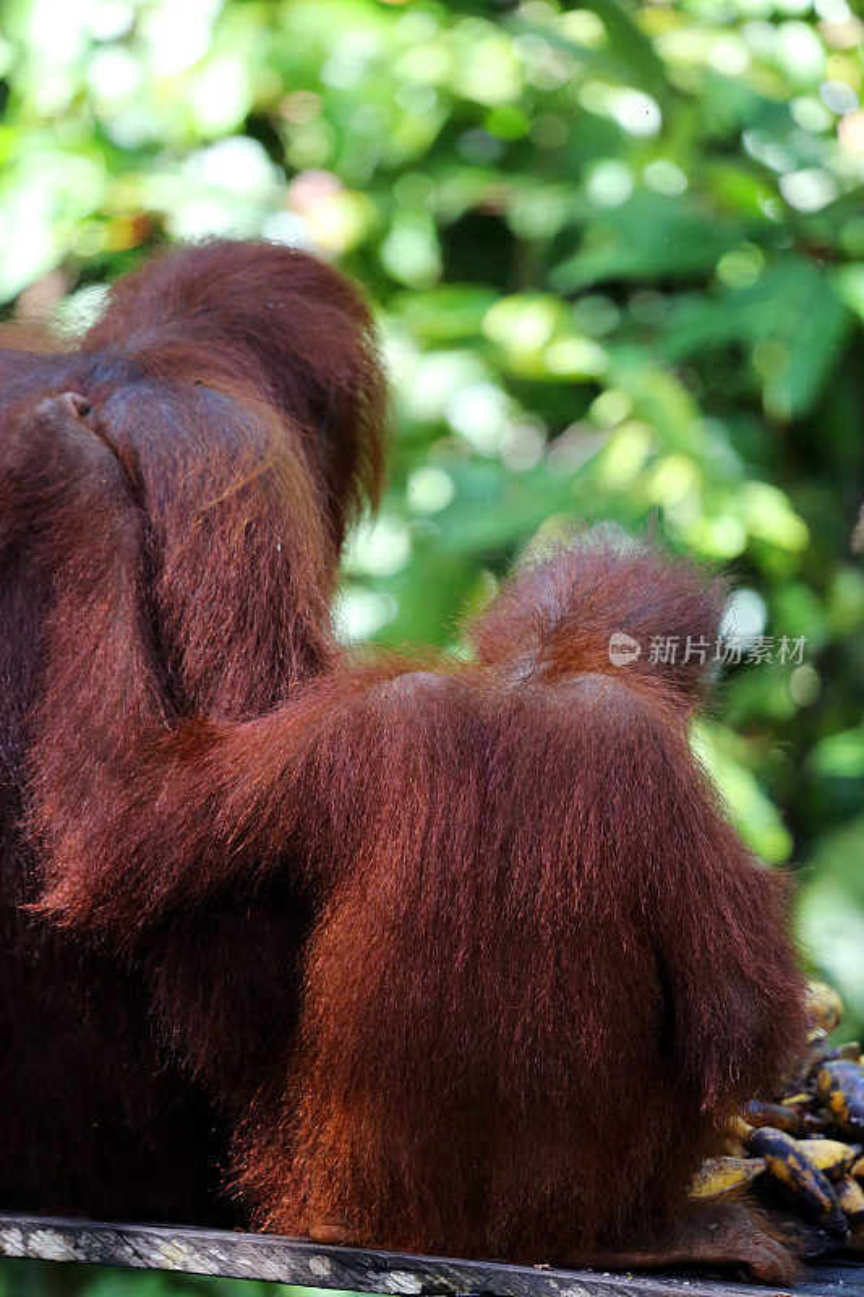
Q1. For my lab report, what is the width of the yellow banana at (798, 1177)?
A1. Approximately 0.03 m.

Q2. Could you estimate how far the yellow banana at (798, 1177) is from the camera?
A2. Approximately 1.90 m.

